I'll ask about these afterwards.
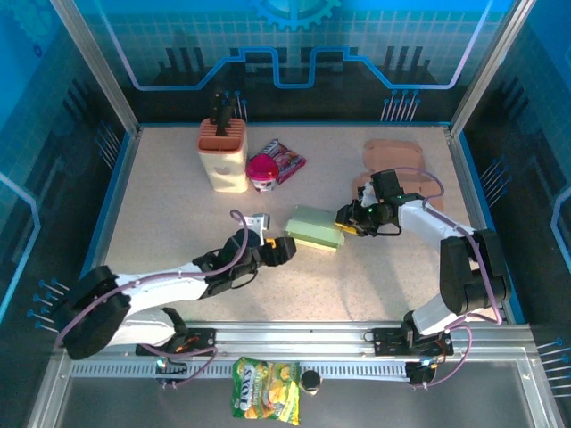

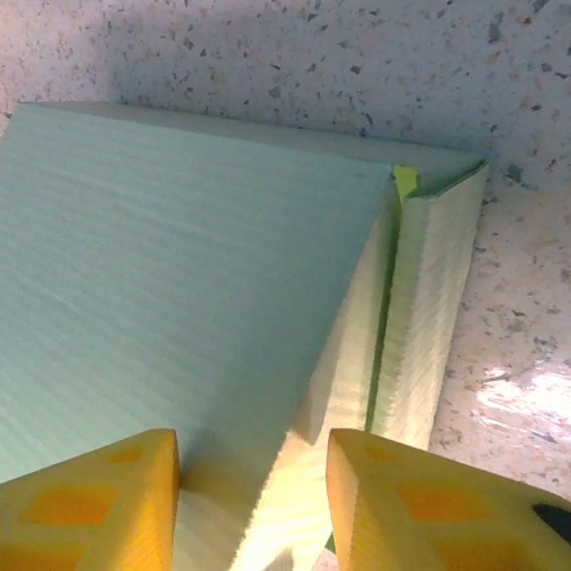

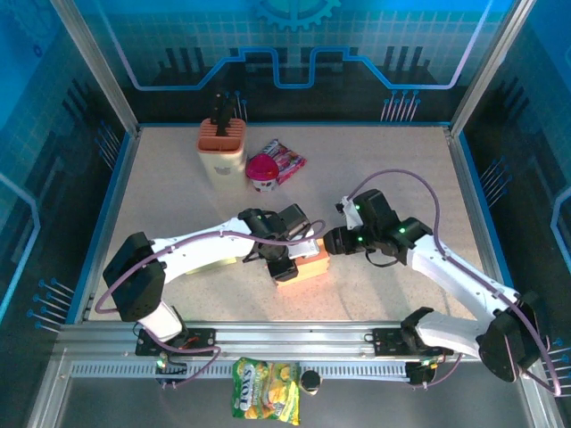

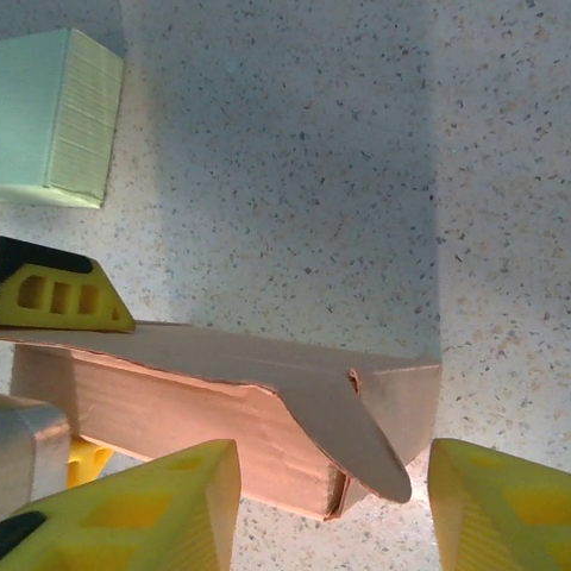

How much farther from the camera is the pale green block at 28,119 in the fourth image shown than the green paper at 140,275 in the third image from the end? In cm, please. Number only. 17.9
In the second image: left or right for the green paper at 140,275 left
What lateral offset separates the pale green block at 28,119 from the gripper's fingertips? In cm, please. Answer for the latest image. 19.4 left
